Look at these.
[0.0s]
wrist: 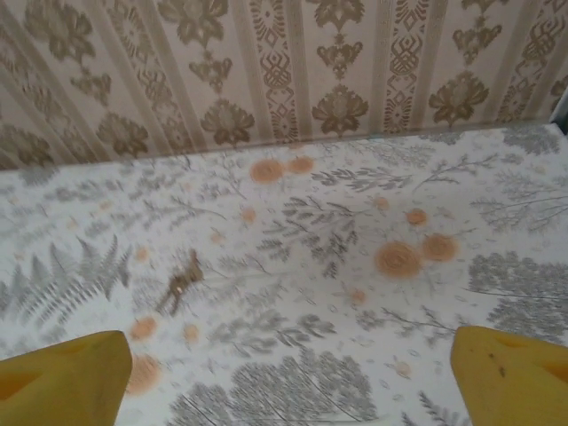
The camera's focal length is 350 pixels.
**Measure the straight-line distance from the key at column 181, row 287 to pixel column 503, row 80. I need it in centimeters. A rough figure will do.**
Around 42 cm

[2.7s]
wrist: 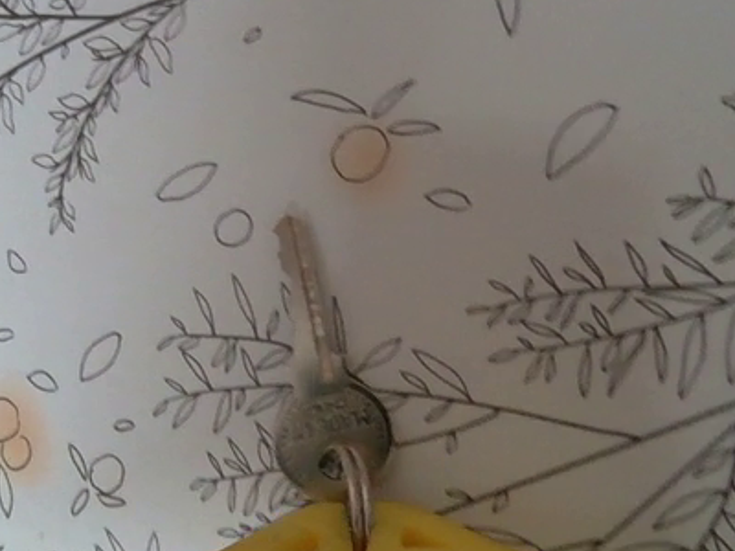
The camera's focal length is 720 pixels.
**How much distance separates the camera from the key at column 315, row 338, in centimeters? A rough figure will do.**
Around 10 cm

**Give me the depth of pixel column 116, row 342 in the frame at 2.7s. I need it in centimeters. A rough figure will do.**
Around 11 cm

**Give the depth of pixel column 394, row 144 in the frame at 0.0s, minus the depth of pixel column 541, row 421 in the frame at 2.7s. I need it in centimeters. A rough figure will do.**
32 cm

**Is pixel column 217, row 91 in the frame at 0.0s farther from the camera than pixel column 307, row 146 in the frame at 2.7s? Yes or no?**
Yes

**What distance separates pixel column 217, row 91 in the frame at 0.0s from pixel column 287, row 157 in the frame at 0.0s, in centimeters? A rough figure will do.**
Around 11 cm

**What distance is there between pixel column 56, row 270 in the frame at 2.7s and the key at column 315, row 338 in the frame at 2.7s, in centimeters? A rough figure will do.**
Around 5 cm

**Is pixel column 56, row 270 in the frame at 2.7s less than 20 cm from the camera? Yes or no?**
Yes

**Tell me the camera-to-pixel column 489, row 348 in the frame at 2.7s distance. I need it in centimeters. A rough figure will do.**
Around 9 cm

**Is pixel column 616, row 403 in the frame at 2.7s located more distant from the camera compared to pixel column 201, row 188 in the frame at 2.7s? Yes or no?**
No

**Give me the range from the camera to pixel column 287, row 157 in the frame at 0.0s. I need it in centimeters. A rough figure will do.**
Around 42 cm

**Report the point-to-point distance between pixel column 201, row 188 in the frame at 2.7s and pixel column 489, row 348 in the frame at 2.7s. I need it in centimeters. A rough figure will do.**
Around 5 cm

